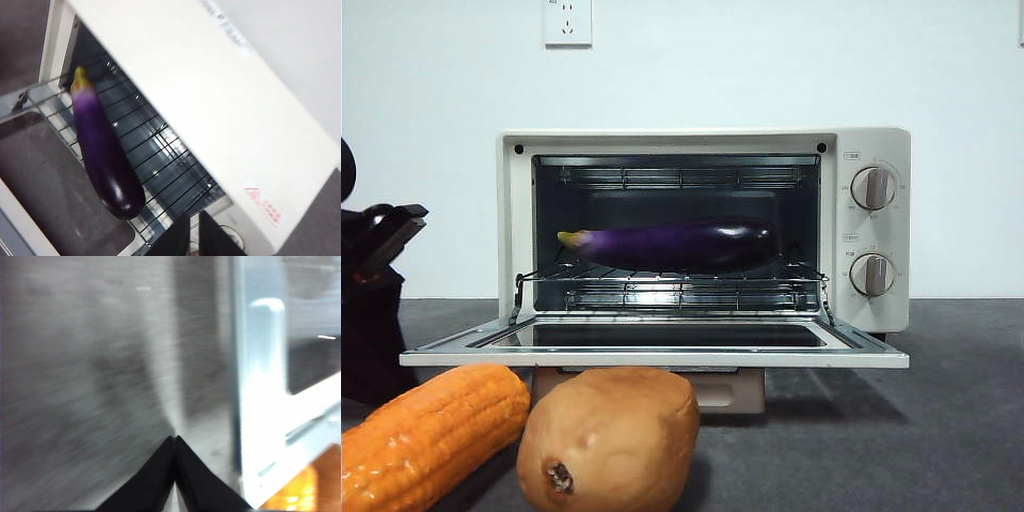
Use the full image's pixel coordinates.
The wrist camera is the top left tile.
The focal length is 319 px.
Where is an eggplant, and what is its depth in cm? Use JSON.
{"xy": [104, 152], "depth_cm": 35.7}
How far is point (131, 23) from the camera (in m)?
0.361
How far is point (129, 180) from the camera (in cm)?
35.4
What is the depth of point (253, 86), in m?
0.414
